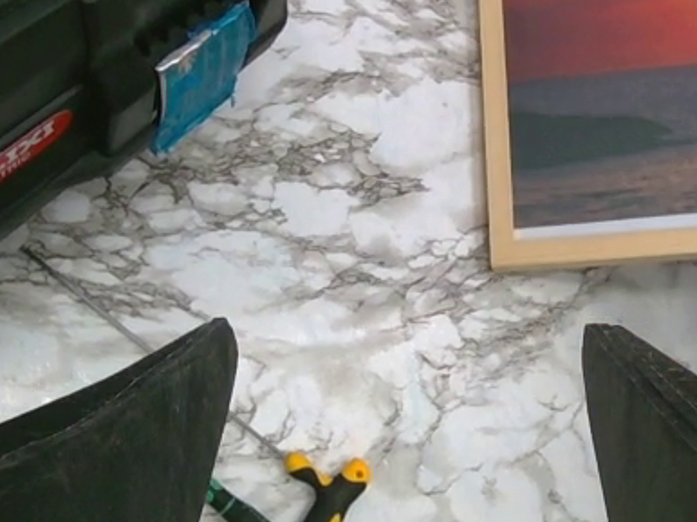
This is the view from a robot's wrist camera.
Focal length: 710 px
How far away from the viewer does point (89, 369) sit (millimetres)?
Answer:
~439 mm
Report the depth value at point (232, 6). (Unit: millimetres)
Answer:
~368 mm
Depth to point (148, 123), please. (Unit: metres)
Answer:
~0.371 m
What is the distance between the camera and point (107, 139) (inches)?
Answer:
~13.7 in
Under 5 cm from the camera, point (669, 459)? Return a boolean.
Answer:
false
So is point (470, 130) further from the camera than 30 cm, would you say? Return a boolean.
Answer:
true
